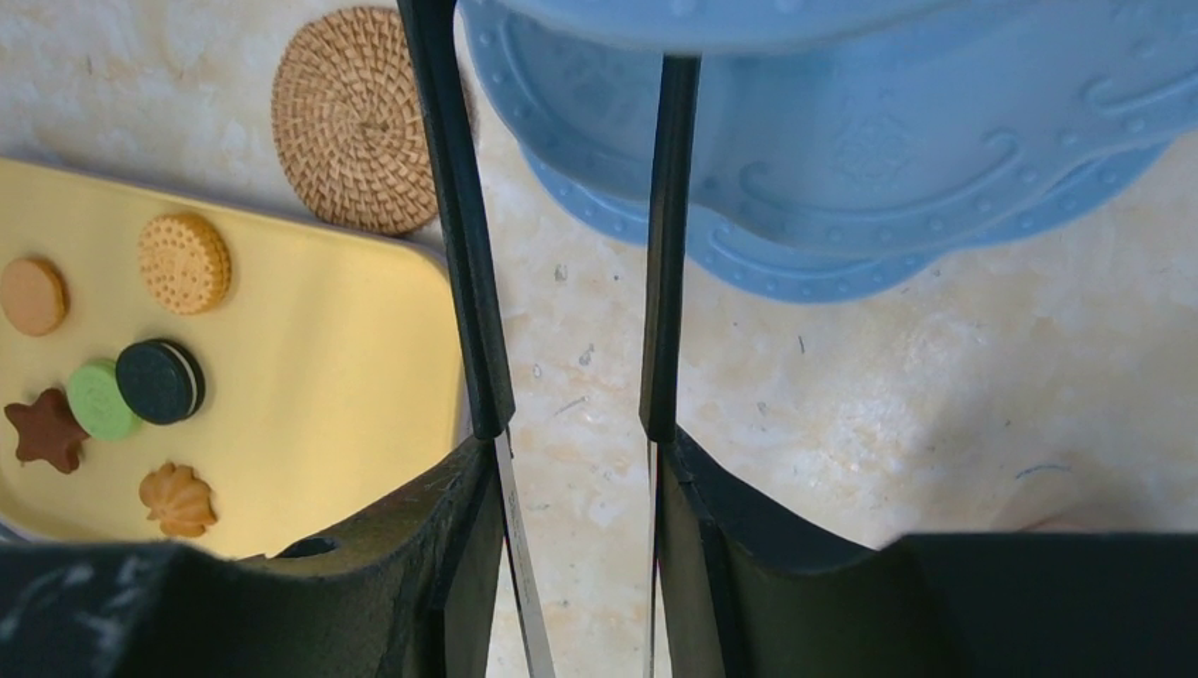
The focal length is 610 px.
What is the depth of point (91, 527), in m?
0.368
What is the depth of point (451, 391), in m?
0.285
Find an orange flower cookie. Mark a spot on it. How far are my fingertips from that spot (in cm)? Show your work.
Where the fingertips would meet: pixel (583, 427), depth: about 14.9 cm
Orange flower cookie: pixel (177, 495), depth: about 33.1 cm
Forward = object depth - fingertip depth = 33.1 - 14.9 = 18.2 cm
Right of the fingertips: about -22.8 cm
Down from the fingertips: about 6.3 cm
Straight-line distance = sqrt(forward^2 + right^2 + down^2) = sqrt(18.2^2 + (-22.8)^2 + 6.3^2) = 29.8 cm
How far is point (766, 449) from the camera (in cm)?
26.3
